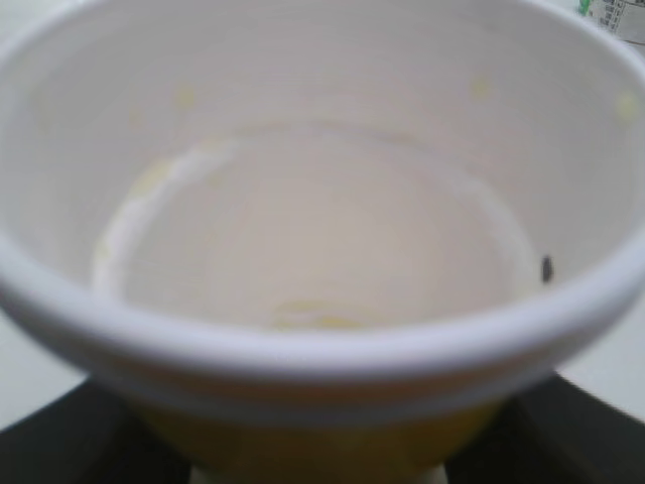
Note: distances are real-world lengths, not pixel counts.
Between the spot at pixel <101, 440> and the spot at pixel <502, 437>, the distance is 0.054 meters.
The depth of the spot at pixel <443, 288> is 0.090 meters.
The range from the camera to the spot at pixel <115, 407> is 0.071 meters.
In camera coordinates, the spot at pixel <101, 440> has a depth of 0.062 meters.
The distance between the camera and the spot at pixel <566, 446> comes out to 0.061 meters.
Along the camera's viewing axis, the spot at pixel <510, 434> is 0.069 meters out.
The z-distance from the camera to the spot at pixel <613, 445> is 0.061 meters.
